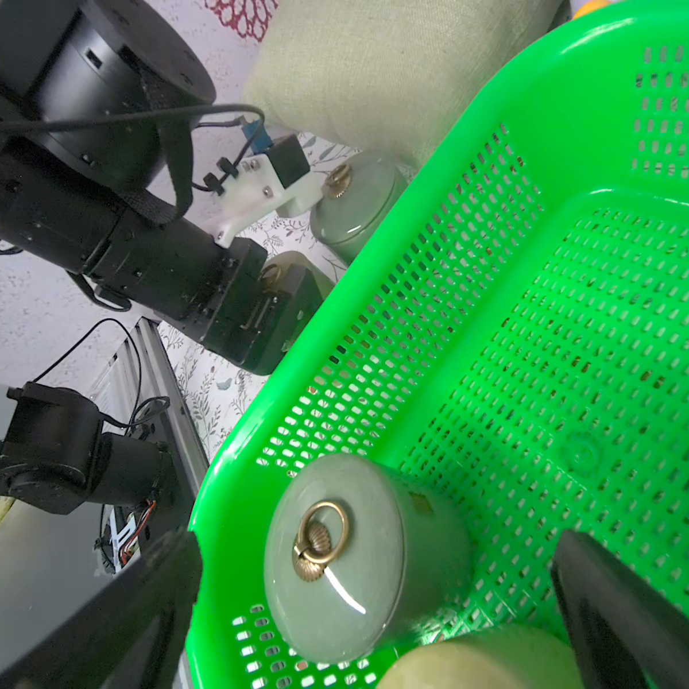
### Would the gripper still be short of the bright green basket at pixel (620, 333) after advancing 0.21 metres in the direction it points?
no

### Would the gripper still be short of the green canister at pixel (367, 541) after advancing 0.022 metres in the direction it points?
yes

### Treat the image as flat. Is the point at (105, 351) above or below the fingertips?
In the image, the point at (105, 351) is above the fingertips.

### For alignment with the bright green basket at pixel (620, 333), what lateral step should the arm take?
For the bright green basket at pixel (620, 333): 14.1 centimetres to the right.

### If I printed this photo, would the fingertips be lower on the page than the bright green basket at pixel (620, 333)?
Yes.

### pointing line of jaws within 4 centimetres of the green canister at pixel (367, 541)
no

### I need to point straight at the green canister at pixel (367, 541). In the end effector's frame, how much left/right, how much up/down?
Aligning the claw with the green canister at pixel (367, 541) in the gripper frame takes 0.5 centimetres to the left and 5.6 centimetres down.

